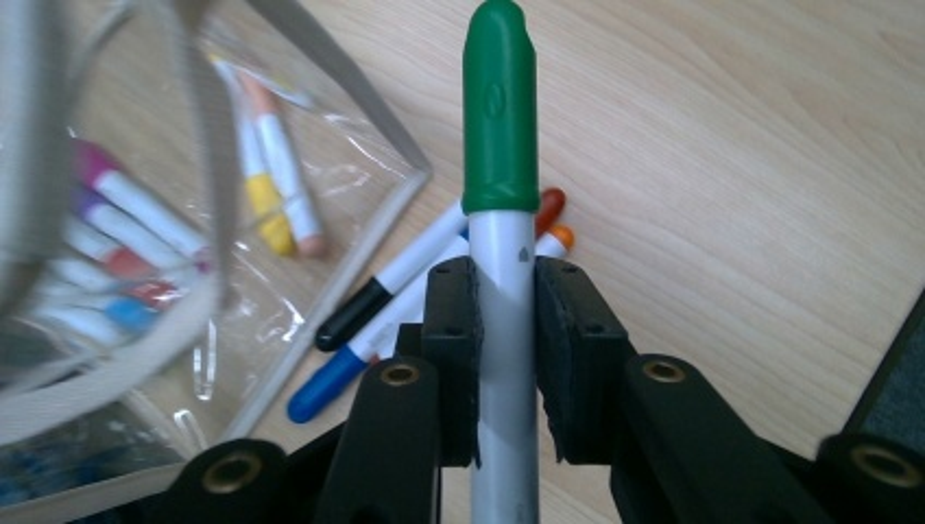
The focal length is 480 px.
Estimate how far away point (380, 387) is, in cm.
6.9
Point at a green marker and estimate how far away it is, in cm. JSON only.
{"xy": [498, 57], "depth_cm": 10.0}
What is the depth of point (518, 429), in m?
0.10
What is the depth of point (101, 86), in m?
0.30
